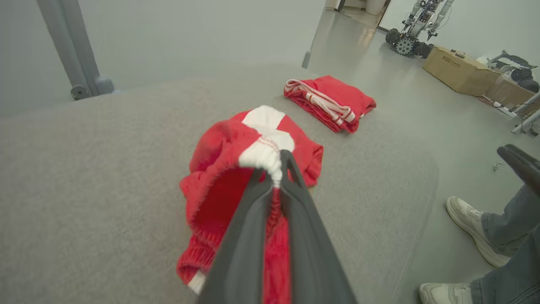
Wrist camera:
Estimate how far the point at (109, 269) lies from the point at (374, 253) in the physical scene. (in inches) A rough figure will do. 10 inches
Do you think the point at (109, 269) or the point at (397, 107) is closer to the camera? The point at (109, 269)
Looking at this photo, what's the depth of the point at (396, 70), in inches? A rough figure will do. 81 inches
